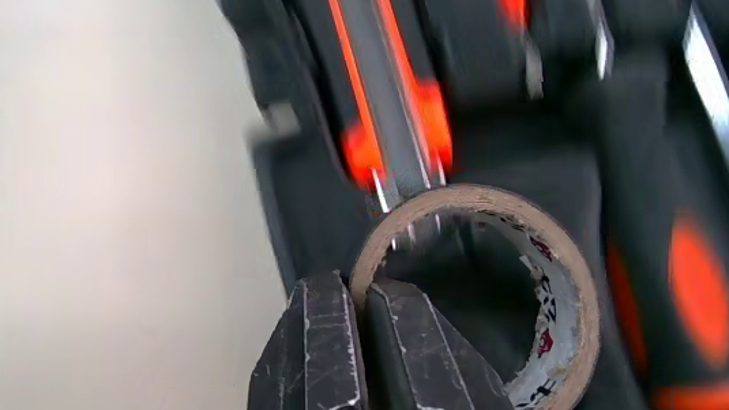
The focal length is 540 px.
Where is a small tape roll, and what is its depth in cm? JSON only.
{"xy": [547, 387], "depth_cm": 9.9}
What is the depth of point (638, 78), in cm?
13.8
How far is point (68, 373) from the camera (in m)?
0.163
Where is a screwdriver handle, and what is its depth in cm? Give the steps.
Pixel: (673, 271)
Opposite edges: (607, 253), (715, 229)
Size in the image = √((715 - 607)² + (253 - 229)²) = 111 px
Real size ≈ 2.6 cm
Distance = focal length × real size / size in the image = 540 × 2.6 / 111 = 12.6 cm
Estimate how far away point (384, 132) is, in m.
0.138
